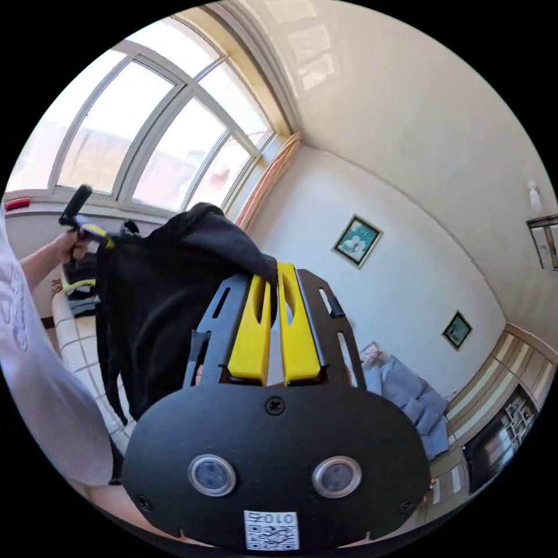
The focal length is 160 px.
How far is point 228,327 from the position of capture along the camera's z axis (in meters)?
0.074

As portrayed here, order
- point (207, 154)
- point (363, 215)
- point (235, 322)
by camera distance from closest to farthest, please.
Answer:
point (235, 322) < point (207, 154) < point (363, 215)

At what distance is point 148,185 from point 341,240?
2.429 meters

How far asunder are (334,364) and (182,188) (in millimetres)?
2169

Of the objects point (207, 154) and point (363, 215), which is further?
point (363, 215)

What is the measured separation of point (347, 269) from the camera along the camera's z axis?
7.083ft

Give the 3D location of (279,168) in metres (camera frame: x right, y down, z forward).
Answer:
(-0.015, -1.685, 2.041)

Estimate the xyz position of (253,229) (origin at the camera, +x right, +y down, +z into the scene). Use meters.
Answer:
(-0.421, -0.837, 2.431)

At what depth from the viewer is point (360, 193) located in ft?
6.456

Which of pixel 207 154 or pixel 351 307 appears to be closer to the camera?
pixel 207 154

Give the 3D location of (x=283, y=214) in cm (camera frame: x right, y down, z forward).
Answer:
(4.5, -102.1, 229.2)

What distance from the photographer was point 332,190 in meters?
2.073

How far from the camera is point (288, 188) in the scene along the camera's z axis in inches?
87.41

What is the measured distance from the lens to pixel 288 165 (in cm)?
213.6

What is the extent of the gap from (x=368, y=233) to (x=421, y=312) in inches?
54.45

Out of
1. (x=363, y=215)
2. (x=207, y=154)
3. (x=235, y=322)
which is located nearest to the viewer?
(x=235, y=322)

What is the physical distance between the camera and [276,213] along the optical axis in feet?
7.592

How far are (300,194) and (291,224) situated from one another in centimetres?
48.3

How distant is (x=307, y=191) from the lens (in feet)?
7.104

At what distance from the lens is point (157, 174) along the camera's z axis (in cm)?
113.1

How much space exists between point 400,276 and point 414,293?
334 mm

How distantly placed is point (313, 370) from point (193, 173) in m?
2.201
